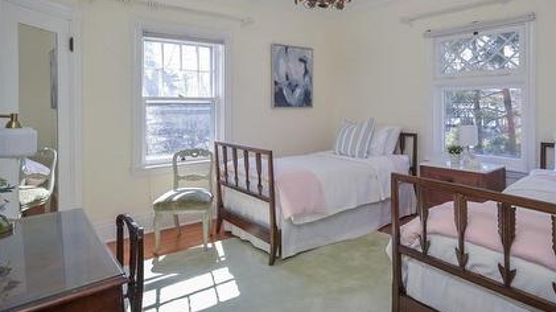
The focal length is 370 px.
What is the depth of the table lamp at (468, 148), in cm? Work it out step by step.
Endpoints: (468, 125), (468, 167)
Actual size ≈ 39.2 cm
Apparent size = 167 - 125 = 42 px
Distance = focal length · actual size / apparent size = 370 · 39.2 / 42 = 345.3 cm
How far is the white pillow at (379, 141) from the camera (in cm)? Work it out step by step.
Endpoints: (381, 126), (381, 155)
Actual size ≈ 31.8 cm
Apparent size = 155 - 126 = 29 px
Distance = focal length · actual size / apparent size = 370 · 31.8 / 29 = 405.7 cm
